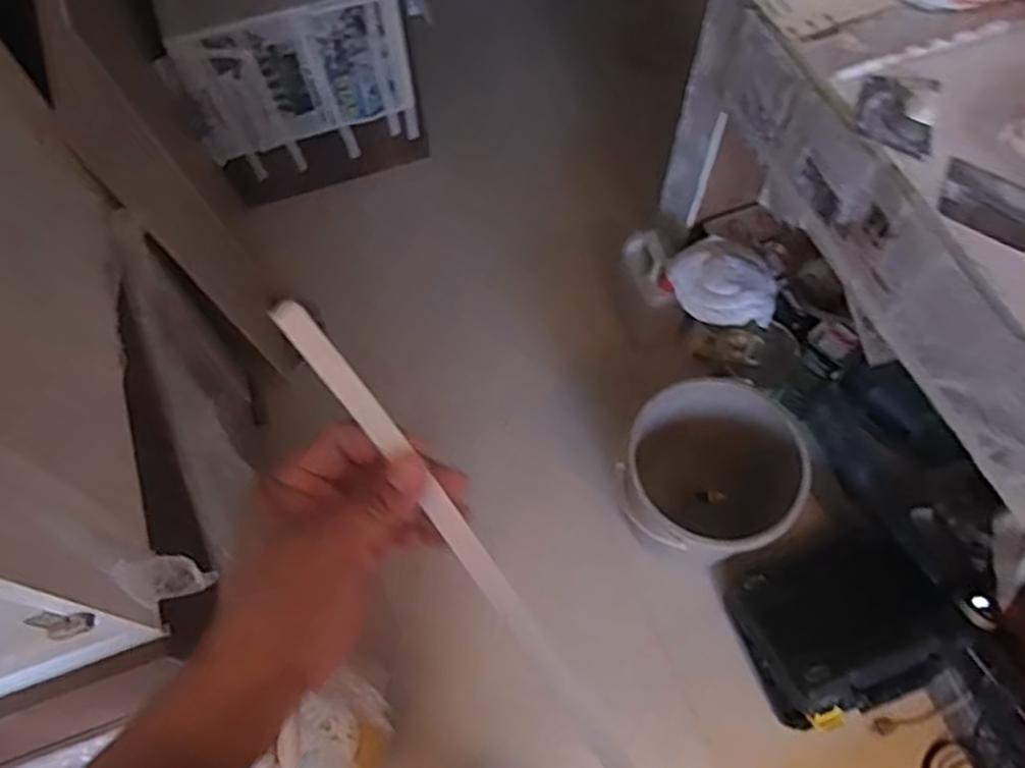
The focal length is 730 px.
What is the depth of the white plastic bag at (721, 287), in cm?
147.4
